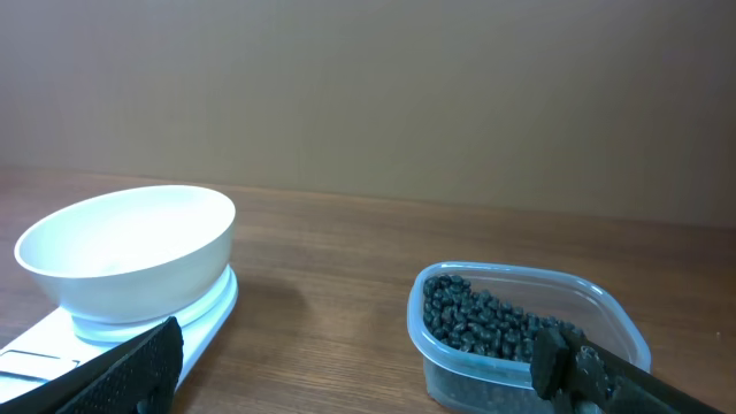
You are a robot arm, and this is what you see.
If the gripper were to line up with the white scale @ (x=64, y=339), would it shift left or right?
left

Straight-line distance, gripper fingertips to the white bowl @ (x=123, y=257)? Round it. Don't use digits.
thirty-eight centimetres

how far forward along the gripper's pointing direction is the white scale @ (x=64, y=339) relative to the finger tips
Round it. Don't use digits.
sixteen centimetres

